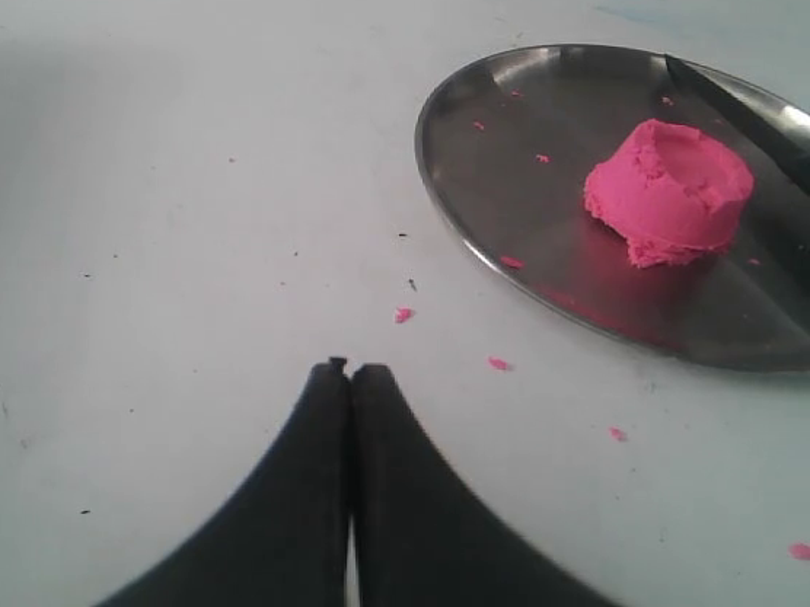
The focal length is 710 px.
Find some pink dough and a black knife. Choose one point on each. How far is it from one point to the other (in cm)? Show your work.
Pink dough: at (672, 189), depth ≈ 32.9 cm
Black knife: at (752, 120), depth ≈ 44.6 cm
Difference in the image plane ≈ 11.3 cm
Depth difference = 44.6 − 32.9 = 11.7 cm
Distance = √(difference in the image plane² + depth difference²) = √(11.3² + 11.7²) = 16.3 cm
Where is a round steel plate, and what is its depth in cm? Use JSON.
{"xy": [504, 156], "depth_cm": 40.0}
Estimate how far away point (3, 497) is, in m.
0.231
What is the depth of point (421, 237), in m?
0.345
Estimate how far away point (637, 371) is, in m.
0.295
